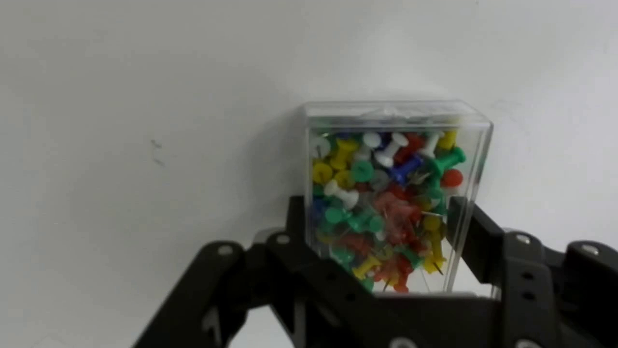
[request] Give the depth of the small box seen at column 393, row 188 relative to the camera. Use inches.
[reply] It's roughly 5.6 in from the lens.
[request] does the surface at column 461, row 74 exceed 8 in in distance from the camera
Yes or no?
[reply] No.
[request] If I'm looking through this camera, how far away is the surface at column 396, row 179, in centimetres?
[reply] Maybe 13.8 cm.
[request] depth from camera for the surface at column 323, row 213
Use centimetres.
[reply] About 14.5 cm.
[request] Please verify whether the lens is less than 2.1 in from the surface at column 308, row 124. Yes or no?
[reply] No.
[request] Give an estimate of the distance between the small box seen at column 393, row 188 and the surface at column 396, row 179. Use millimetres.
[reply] Roughly 5 mm in a straight line.
